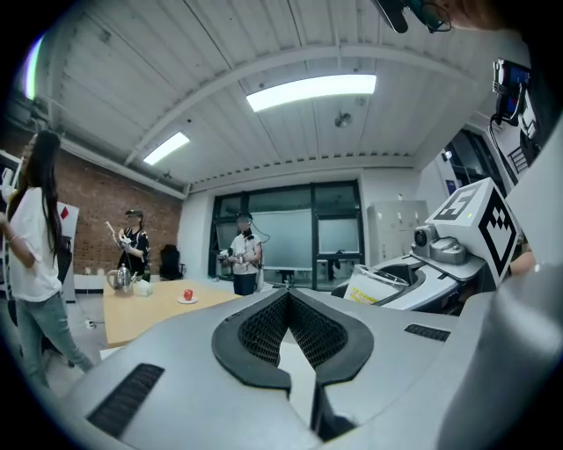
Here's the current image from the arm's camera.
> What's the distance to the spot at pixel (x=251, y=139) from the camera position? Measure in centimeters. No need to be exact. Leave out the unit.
191
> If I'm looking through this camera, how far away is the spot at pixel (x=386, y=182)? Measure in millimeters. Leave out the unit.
2057
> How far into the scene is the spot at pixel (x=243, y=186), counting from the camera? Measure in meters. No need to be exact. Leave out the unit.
2.94
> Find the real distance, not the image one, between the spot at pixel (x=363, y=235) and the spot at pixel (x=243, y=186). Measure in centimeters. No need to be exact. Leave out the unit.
272
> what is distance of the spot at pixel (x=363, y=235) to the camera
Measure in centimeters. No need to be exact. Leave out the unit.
223
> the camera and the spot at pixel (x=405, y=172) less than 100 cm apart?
no
